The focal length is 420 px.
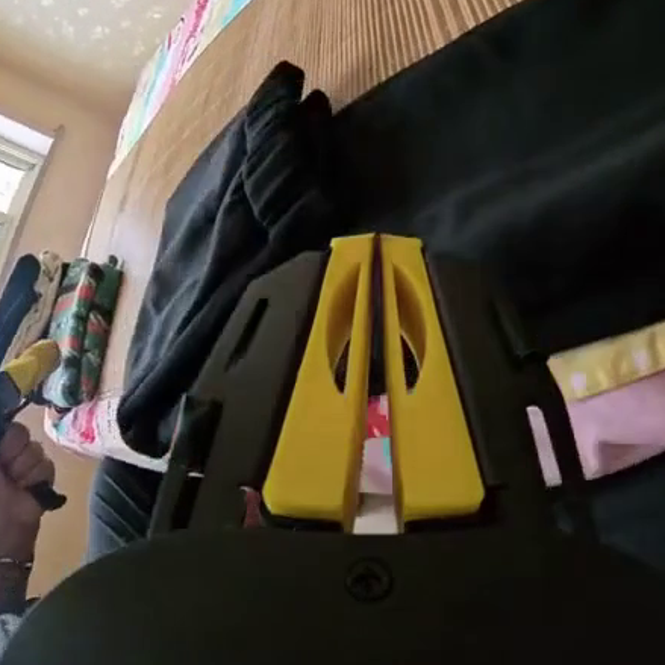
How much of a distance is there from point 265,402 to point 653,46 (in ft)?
0.708

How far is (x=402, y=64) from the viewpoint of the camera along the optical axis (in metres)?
0.288

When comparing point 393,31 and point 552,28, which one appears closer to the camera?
point 552,28

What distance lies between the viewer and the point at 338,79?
35.5 centimetres

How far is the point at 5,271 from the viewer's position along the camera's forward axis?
143.7cm

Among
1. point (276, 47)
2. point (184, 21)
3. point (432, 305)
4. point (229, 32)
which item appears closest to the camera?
point (432, 305)

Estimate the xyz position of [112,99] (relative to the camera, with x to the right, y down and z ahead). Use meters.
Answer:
(-1.093, -1.065, 1.685)

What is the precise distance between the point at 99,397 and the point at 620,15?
2.704 ft

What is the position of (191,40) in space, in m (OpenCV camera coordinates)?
(-0.427, -0.811, 0.984)

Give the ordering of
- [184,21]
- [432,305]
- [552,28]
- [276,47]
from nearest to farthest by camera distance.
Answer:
[432,305], [552,28], [276,47], [184,21]

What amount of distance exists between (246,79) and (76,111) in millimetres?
1706

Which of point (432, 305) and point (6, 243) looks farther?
point (6, 243)

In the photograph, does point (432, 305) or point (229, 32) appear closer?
point (432, 305)

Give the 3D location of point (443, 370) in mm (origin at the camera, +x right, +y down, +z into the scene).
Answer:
(21, 8, 81)

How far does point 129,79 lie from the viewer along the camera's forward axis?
1579 mm

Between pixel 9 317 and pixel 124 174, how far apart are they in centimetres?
49.6

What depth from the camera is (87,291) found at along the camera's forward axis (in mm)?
713

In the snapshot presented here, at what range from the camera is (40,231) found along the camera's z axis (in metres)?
1.538

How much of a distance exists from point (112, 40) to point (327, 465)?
201.2 centimetres

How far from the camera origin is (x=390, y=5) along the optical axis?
0.319m

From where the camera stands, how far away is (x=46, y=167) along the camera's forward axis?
5.125 ft

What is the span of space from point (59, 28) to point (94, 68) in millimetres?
257

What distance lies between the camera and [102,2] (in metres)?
1.193
